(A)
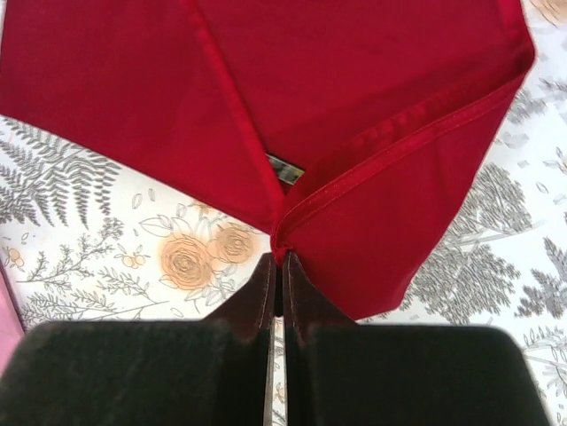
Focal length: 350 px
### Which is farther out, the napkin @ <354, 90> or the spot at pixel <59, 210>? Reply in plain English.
Probably the spot at pixel <59, 210>.

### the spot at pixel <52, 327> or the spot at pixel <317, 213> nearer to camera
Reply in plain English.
The spot at pixel <52, 327> is closer.

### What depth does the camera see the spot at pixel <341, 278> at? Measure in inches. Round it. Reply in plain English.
Approximately 9 in.

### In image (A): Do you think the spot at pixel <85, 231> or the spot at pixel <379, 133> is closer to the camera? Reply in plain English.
The spot at pixel <379, 133>.

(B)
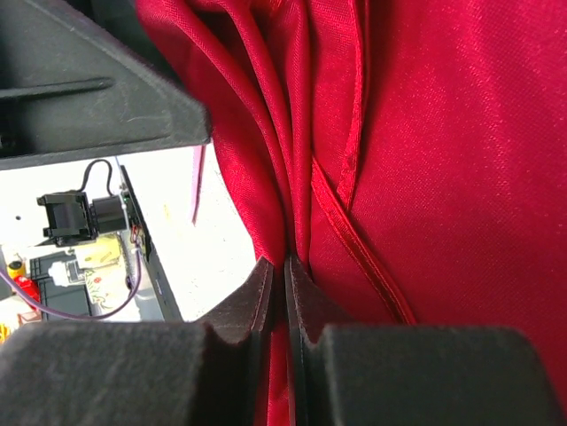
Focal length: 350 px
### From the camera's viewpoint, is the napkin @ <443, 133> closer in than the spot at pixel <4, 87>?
yes

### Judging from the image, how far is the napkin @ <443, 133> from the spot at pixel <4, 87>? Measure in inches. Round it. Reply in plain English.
Just about 6 in.

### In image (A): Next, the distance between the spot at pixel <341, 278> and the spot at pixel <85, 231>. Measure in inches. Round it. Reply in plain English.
They're about 8 in apart.

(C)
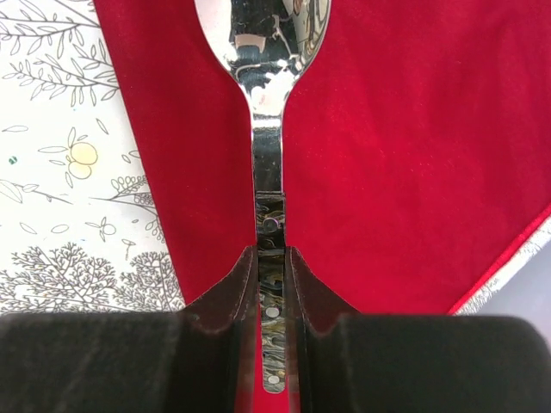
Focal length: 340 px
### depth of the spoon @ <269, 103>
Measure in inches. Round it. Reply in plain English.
About 5 in from the camera.

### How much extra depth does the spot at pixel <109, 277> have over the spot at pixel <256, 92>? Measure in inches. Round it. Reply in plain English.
The spot at pixel <109, 277> is farther by 2 in.

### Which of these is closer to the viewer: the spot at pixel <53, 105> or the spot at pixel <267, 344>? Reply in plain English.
The spot at pixel <53, 105>.

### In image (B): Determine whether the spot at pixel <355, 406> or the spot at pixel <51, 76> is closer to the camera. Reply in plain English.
That's the spot at pixel <355, 406>.

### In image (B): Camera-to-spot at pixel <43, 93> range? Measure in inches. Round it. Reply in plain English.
Approximately 4 in.

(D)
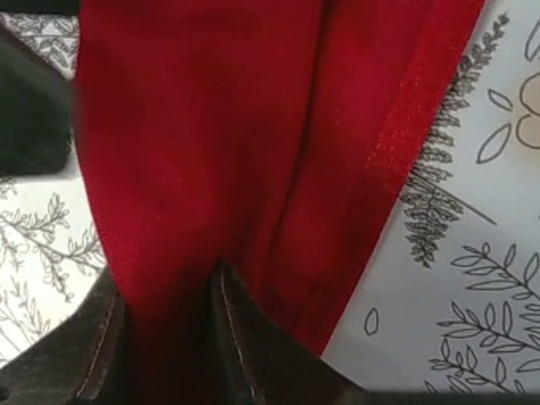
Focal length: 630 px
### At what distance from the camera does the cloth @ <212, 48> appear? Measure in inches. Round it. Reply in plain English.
Somewhere near 5 in.

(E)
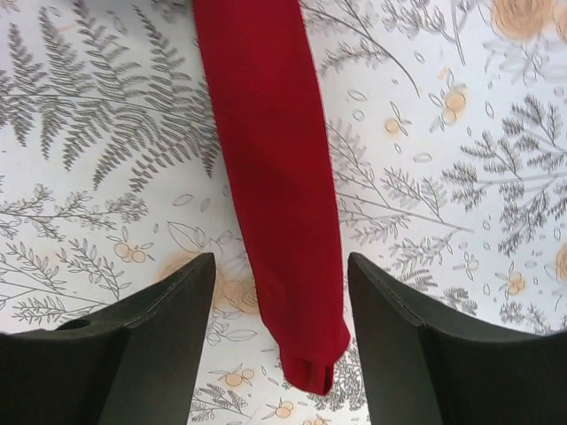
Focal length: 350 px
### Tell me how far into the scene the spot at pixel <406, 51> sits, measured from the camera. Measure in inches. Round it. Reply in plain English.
The camera is 8 in from the spot at pixel <406, 51>.

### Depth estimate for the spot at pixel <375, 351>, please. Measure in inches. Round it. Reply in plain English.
4 in.

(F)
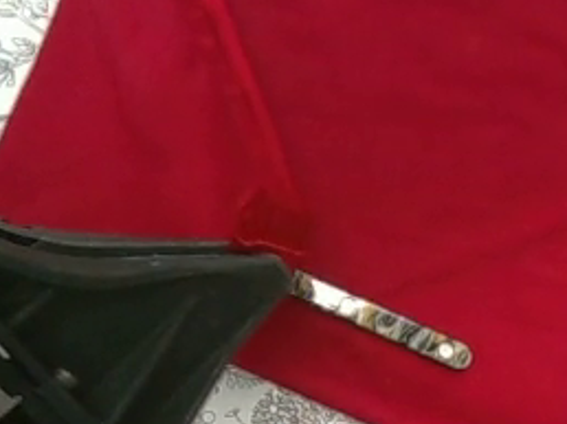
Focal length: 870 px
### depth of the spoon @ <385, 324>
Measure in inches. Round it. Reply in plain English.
It's roughly 15 in from the lens.

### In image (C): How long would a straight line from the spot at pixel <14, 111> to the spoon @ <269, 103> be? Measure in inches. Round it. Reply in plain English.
Roughly 4 in in a straight line.

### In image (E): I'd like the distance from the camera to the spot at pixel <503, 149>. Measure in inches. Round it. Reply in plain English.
Maybe 9 in.

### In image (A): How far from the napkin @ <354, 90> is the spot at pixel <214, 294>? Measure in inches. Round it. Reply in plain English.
It comes to 7 in.

